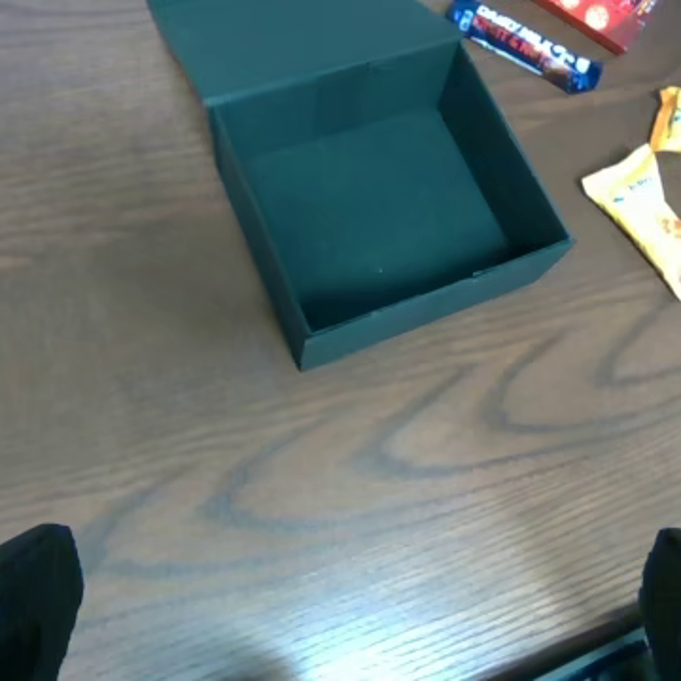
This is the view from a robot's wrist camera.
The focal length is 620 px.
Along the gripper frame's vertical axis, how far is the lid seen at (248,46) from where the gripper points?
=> Up: 0.069 m.
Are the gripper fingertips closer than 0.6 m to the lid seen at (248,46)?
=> Yes.
